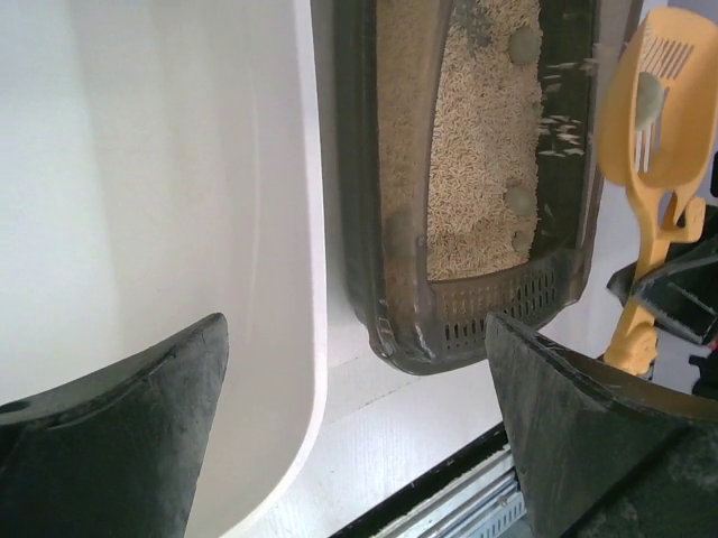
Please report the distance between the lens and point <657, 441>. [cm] 6.2 cm
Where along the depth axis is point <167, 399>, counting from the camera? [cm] 10.5 cm
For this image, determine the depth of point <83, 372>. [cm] 24.4 cm
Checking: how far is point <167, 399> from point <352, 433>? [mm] 299 mm
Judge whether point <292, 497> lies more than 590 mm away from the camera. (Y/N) N
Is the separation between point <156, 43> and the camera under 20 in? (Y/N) Y
